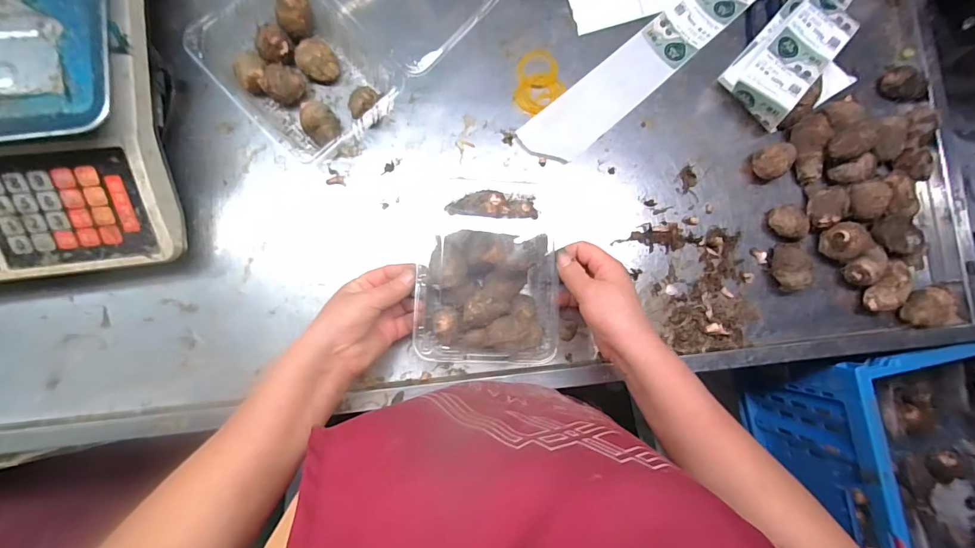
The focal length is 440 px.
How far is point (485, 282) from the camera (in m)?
0.382
